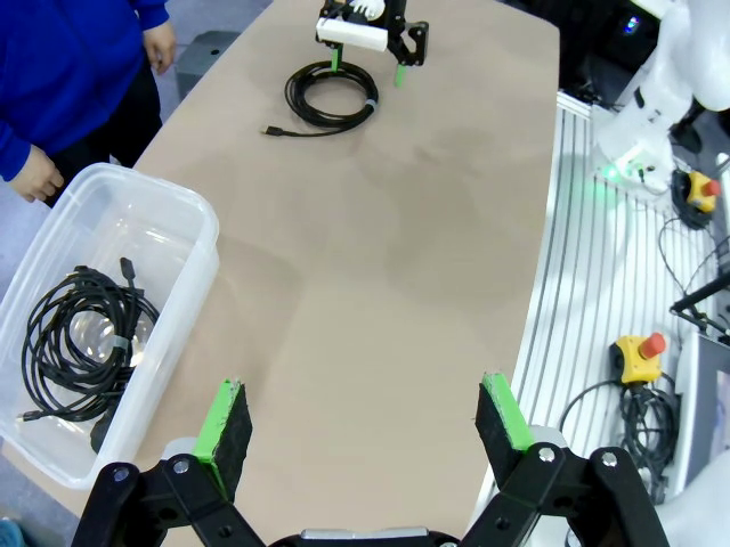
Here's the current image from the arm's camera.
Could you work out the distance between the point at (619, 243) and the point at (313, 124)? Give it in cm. ~64.1 cm
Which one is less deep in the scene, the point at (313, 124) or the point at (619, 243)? the point at (313, 124)
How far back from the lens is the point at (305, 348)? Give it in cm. ~47.0 cm
